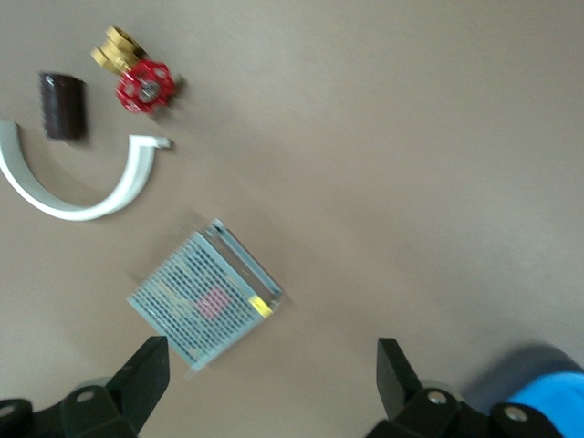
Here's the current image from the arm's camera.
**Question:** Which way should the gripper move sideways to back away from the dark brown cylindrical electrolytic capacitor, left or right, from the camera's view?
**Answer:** right

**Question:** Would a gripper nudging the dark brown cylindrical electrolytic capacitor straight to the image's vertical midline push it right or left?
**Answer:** right

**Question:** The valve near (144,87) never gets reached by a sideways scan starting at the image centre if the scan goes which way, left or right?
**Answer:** right

